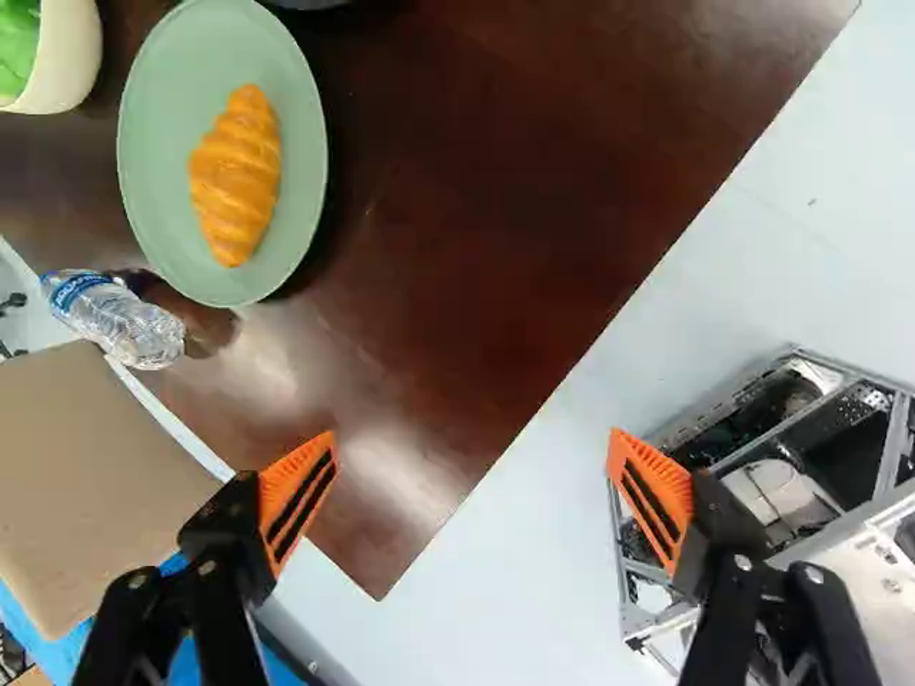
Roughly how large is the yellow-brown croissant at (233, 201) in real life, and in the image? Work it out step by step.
Actual size ≈ 13.5 cm
Edges: (233, 92), (233, 266)
Apparent size = 266 - 92 = 174 px
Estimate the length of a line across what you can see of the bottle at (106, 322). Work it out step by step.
Actual size ≈ 6.2 cm
Edges: (94, 342), (128, 289)
Apparent size = √((128 - 94)² + (342 - 289)²) = 63 px
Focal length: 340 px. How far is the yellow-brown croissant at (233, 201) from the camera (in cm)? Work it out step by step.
Distance from the camera = focal length × actual size / apparent size = 340 × 13.5 / 174 = 26.4 cm
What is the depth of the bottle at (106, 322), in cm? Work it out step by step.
Distance from the camera = focal length × actual size / apparent size = 340 × 6.2 / 63 = 33.5 cm
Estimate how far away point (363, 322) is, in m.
0.30
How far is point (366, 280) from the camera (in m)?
0.29
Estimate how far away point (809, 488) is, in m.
0.51
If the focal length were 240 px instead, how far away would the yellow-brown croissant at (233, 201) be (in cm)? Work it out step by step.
Distance from the camera = focal length × actual size / apparent size = 240 × 13.5 / 174 = 18.6 cm
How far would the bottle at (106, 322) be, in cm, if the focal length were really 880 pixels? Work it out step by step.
Distance from the camera = focal length × actual size / apparent size = 880 × 6.2 / 63 = 86.6 cm
